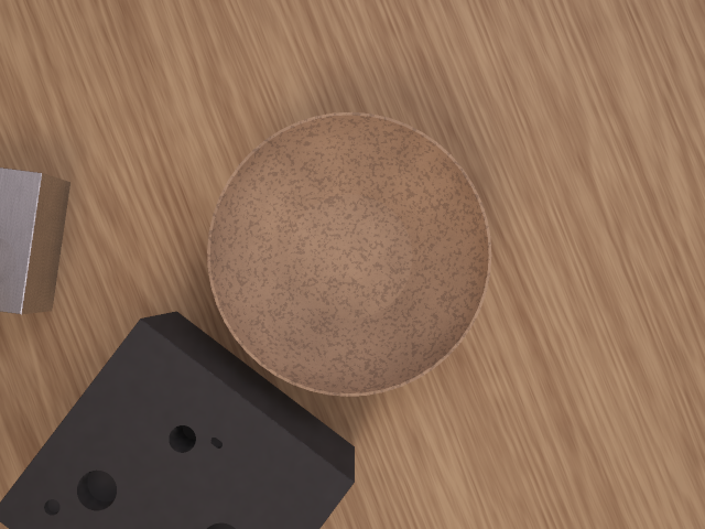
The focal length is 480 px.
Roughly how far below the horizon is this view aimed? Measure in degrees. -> approx. 89 deg
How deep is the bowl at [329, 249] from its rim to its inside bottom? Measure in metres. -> approx. 0.047 m
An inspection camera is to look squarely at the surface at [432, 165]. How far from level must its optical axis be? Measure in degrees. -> approx. 36 deg
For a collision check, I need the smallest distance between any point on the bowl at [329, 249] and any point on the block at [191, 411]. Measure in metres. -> approx. 0.019 m
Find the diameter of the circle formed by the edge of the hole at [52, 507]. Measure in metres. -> approx. 0.009 m
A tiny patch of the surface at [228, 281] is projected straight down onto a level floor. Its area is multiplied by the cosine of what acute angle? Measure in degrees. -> approx. 56 deg
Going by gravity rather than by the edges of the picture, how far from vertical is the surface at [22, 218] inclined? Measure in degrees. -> approx. 90 deg
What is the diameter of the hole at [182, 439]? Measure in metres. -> approx. 0.016 m
